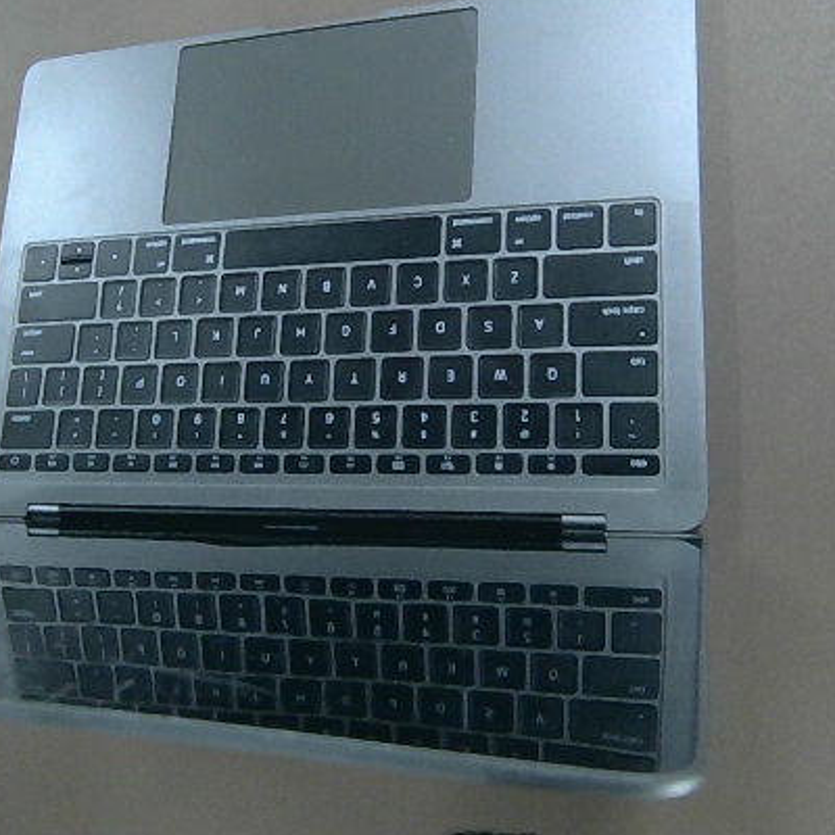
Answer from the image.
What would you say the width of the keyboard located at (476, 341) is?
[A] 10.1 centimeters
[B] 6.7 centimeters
[A]
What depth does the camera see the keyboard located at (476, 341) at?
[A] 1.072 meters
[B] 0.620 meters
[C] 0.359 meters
[C]
